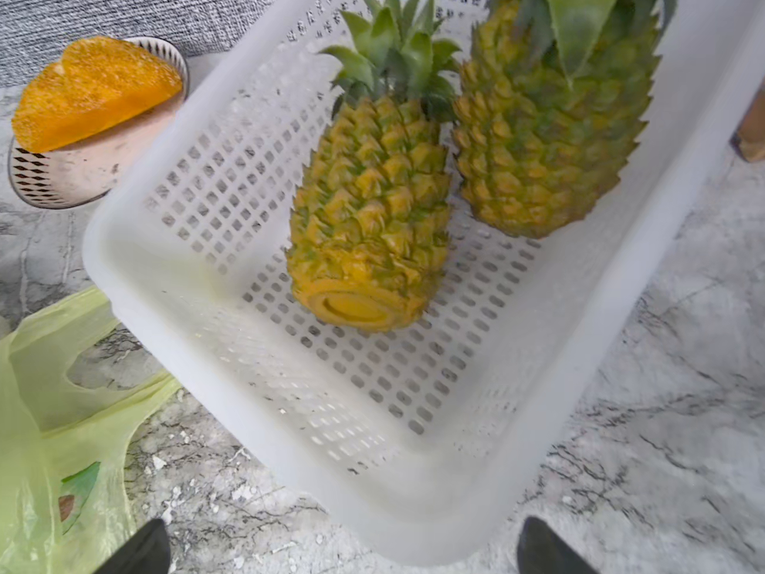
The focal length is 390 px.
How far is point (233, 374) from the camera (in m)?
0.186
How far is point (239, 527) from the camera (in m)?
0.262
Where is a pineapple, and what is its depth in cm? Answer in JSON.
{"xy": [368, 251], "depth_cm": 19.7}
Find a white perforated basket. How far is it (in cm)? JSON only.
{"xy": [411, 422], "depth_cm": 25.6}
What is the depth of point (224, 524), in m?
0.265
